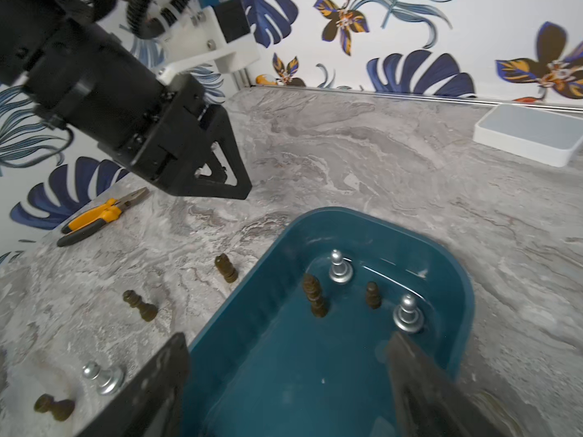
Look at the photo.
How far away from the fingertips is the small white box at (x=542, y=135)?
a: 40.8 centimetres
b: 24.9 centimetres

a

